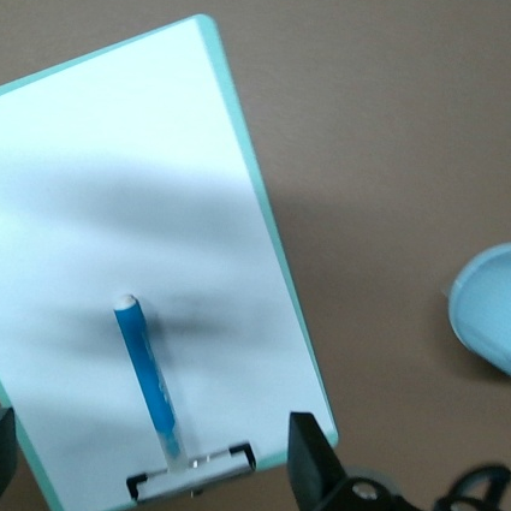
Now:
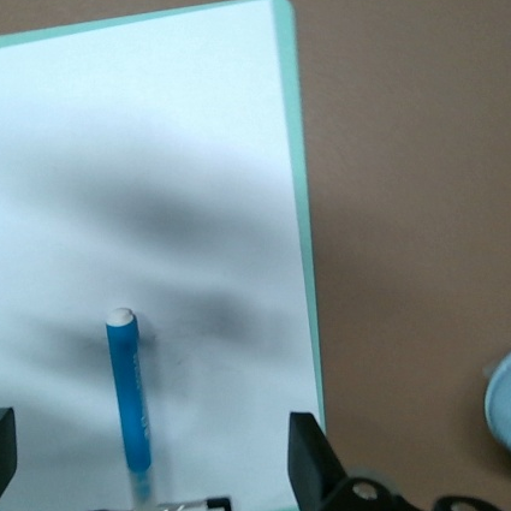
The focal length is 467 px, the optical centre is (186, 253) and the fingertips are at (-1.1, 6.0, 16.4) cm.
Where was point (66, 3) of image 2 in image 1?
[32, 55]
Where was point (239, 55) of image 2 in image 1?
[180, 71]
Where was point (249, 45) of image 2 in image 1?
[186, 60]
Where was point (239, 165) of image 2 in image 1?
[202, 170]
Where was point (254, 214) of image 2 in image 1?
[223, 211]
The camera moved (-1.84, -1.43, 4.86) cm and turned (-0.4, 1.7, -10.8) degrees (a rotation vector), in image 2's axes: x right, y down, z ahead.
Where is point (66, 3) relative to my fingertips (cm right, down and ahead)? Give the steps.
In image 1: (32, 55)
Lens distortion: small
With the camera's turn undone = (32, 55) rotated by (0.4, -1.7, 10.8) degrees = (57, 22)
Shift in y = 22 - 3 = 19 px
Pixels from centre = 22 - 253 = -231 px
Depth = (focal length * move down - pixels from centre * move ahead) / shift = (467 * (-1.43) - (-231) * 4.86) / 19 = (-667.81 - (-1122.66)) / 19 = 454.85 / 19 = 23.9 cm
Right of the camera ~ -6.2 cm
Down from the camera ~ -13.0 cm
From the fingertips = (right, down, depth) - fingertips = (-6.2, -13.0, 23.9) - (-1.1, 6.0, 16.4) = (-5.1, -19.0, 7.5) cm
Between the fingers? no
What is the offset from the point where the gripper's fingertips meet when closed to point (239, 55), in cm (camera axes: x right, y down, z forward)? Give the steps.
In image 1: (180, 71)
Lens distortion: small
With the camera's turn undone = (180, 71) rotated by (0.4, -1.7, 10.8) degrees = (201, 68)
Shift in x = 201 - 239 = -38 px
Pixels from centre = 201 - 186 = 15 px
Depth = (focal length * move right - pixels from centre * move ahead) / shift = (467 * (-1.84) - 15 * 4.86) / (-38) = (-859.28 - 72.9) / (-38) = -932.18 / (-38) = 24.5 cm
Right of the camera = (x - centre x) * depth / focal length = (239 - 186) * 24.5 / 467 = 2.8 cm
Down from the camera = (y - centre y) * depth / focal length = (55 - 253) * 24.5 / 467 = -10.4 cm
From the fingertips = (right, down, depth) - fingertips = (2.8, -10.4, 24.5) - (-1.1, 6.0, 16.4) = (3.9, -16.4, 8.1) cm
Between the fingers? no
